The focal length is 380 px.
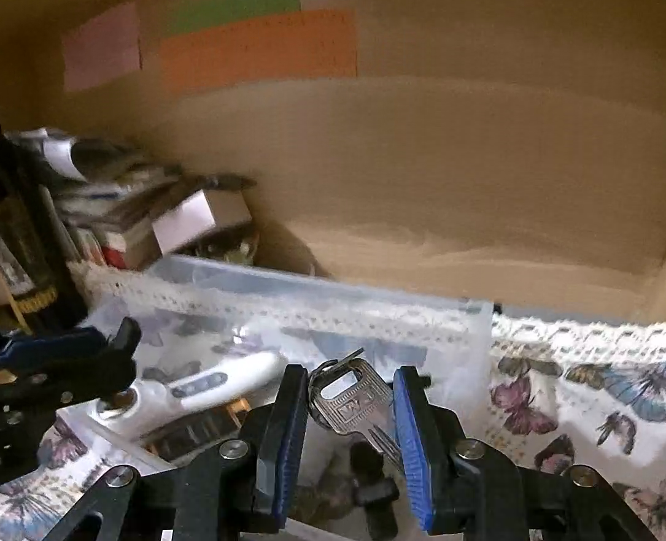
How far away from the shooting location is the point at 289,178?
359mm

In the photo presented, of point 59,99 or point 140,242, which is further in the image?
point 59,99

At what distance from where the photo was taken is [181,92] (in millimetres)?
340

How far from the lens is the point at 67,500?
173 millimetres

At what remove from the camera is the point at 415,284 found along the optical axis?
378mm

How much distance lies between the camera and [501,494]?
0.058 m

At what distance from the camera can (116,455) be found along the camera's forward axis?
19.5 cm

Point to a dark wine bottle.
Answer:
(20, 230)

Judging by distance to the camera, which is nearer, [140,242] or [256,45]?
[256,45]

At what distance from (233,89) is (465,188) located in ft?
0.769

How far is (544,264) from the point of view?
0.325 m

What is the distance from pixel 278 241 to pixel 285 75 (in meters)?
0.172

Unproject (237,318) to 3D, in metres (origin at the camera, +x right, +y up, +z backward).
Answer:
(-0.085, -0.042, -0.330)

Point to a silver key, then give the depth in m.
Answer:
(352, 402), 0.119 m

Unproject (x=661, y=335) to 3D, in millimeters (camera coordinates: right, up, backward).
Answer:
(282, -53, -232)

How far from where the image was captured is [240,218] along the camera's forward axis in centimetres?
36.6

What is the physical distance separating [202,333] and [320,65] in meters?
0.257

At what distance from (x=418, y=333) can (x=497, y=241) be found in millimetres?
118

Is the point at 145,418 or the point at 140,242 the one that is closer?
the point at 145,418
